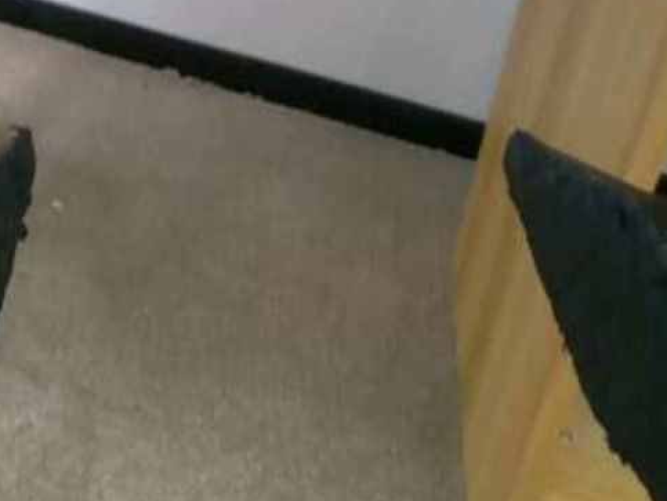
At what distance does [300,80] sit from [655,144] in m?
0.73

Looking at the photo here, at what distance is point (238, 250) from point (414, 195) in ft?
1.05

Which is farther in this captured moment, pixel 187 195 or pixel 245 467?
pixel 187 195

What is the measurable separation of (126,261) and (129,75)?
0.42 m

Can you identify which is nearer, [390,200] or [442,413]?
[442,413]

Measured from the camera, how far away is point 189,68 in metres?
1.10

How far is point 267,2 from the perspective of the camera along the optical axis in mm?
1043

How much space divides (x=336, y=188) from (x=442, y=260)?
0.562 feet

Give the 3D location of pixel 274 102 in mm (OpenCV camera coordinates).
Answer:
(-103, -188, 1121)

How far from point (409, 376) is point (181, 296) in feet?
0.85

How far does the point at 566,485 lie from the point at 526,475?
0.07 m

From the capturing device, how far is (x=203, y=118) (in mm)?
1056

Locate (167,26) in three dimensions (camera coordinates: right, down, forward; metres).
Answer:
(-0.279, -0.283, 1.083)

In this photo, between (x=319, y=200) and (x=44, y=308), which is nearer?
(x=44, y=308)

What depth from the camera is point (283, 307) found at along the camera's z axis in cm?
79.2

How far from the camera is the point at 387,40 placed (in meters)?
1.05

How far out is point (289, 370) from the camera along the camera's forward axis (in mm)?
727

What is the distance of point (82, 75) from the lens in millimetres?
1065

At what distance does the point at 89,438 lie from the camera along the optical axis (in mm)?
605

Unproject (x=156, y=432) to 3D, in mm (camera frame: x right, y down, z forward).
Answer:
(-169, 130, 631)

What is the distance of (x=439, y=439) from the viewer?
2.370 feet
